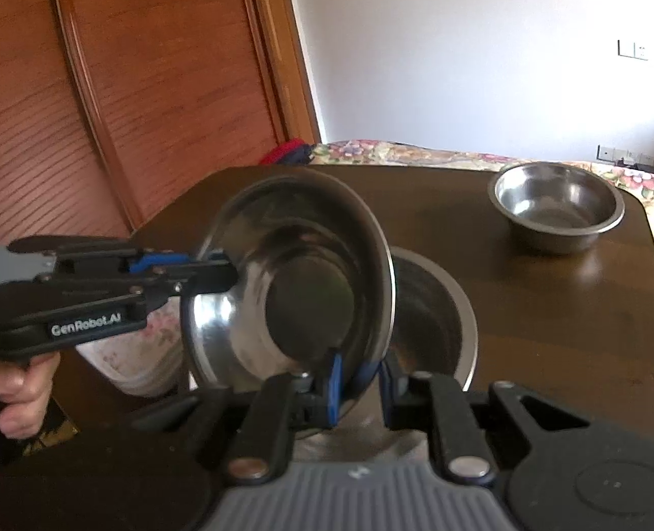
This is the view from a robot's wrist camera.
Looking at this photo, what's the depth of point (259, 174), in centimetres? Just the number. 56.6
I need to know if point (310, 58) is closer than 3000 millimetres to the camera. yep
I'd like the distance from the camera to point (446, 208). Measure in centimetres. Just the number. 36.6
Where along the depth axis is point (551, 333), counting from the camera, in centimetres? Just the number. 21.8
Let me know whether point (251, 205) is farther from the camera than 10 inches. nope
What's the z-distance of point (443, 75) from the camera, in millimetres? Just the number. 1751
